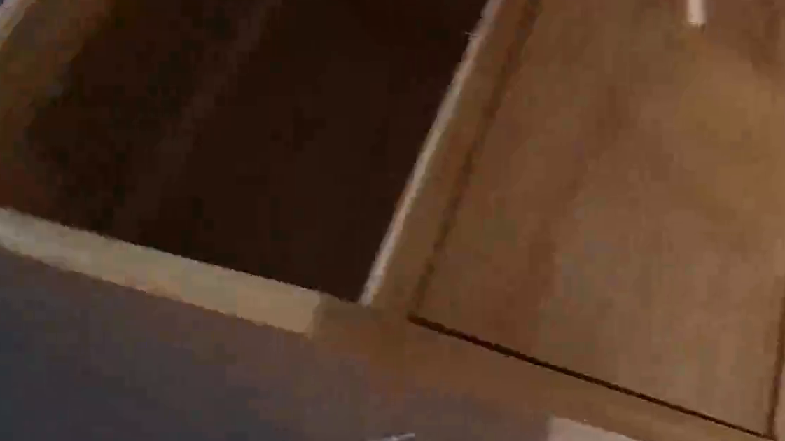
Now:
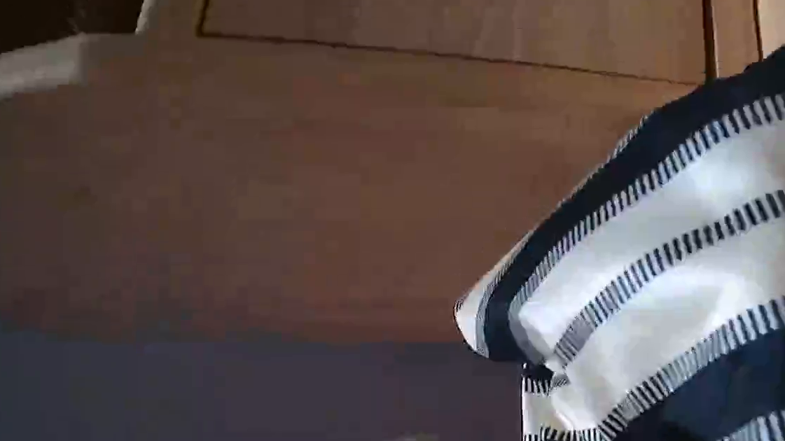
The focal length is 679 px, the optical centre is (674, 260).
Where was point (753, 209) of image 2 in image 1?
out of view
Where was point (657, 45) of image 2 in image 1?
[739, 395]
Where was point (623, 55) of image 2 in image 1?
[715, 400]
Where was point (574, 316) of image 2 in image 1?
out of view
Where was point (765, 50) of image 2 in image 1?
out of view
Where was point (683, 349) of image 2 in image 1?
out of view
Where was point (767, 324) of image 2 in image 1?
out of view
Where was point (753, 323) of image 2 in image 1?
out of view
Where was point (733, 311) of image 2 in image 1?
out of view
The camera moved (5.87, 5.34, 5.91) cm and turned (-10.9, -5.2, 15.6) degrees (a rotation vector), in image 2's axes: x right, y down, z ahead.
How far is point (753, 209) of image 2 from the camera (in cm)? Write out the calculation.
Same point in image 1: out of view, so can't triangulate
Estimated depth ≈ 12.0 cm
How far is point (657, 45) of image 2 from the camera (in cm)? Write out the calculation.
Same point in image 1: (739, 395)
Lens distortion: small
With the camera's turn undone = (739, 395) rotated by (10.9, 5.2, -15.6) degrees = (816, 236)
Disparity in y = 236 − 45 = 191 px
Pixels from centre = 236 − 260 = -24 px
Depth = (focal length × move down − pixels from centre × move ahead) / disparity = (679 × 5.34 − (-24) × 5.91) / 191 = (3625.86 − (-141.84)) / 191 = 3767.7 / 191 = 19.7 cm
